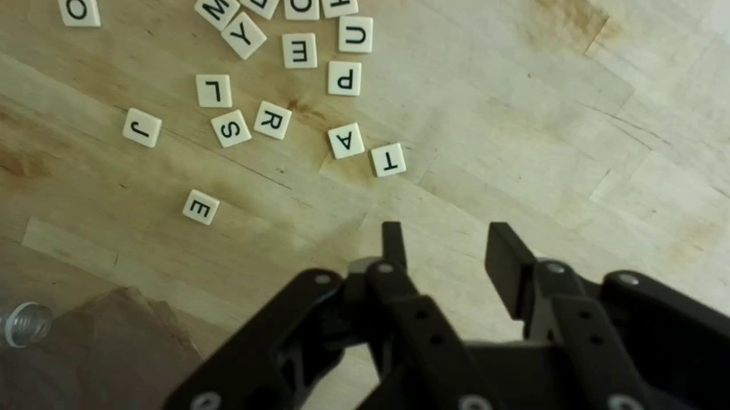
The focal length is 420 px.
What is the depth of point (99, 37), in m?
0.236
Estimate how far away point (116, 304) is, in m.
0.295
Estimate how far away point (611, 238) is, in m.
0.287
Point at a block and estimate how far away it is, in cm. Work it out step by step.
Position in the image: (345, 141)
Opposite edges: (341, 126), (350, 156)
Span in pixels = sqrt((350 - 341)^2 + (156 - 126)^2) = 31 px
Real span ≈ 1.9 cm
Distance from the camera = focal length * real span / span in pixels = 420 * 1.9 / 31 = 25.7 cm
